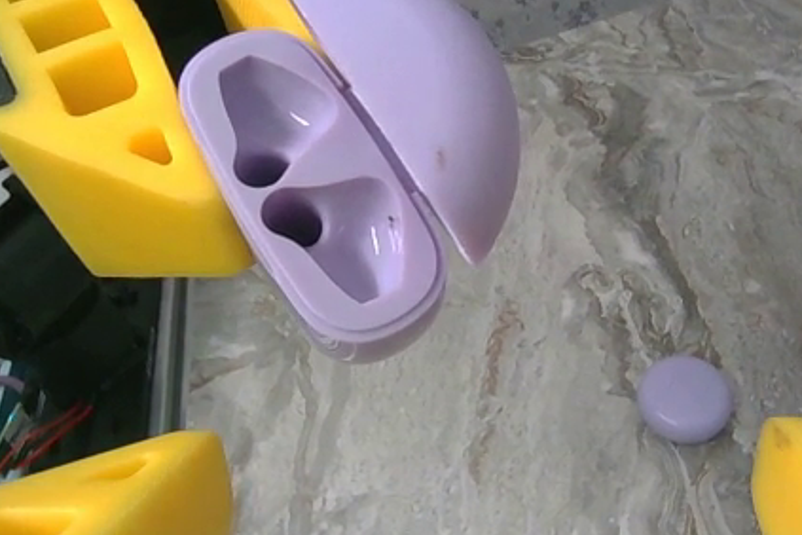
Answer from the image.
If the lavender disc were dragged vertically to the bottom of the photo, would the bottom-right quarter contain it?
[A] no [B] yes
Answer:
[B] yes
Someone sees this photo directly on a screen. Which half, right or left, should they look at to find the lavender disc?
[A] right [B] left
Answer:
[A] right
